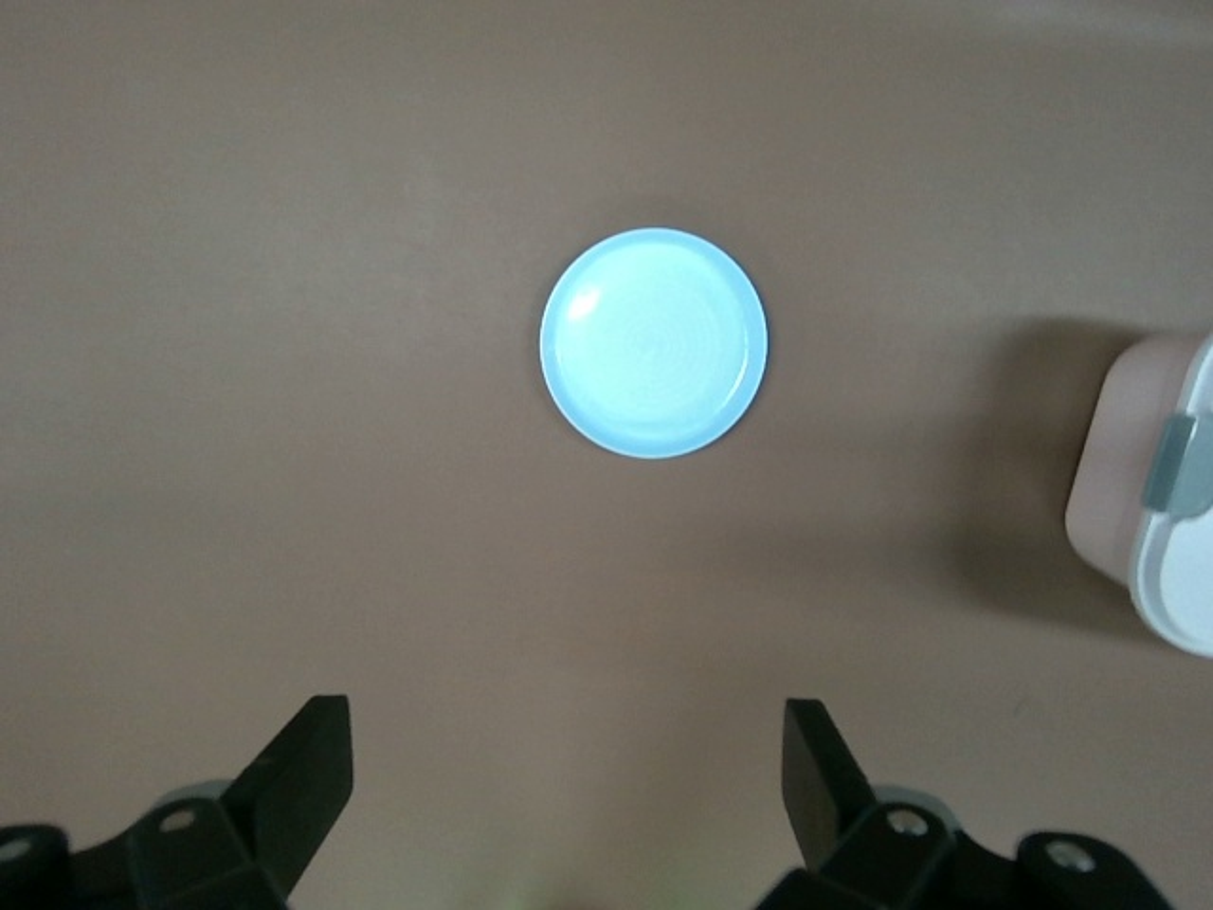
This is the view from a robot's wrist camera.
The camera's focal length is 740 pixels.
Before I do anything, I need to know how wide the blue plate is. Approximately 18.8 cm
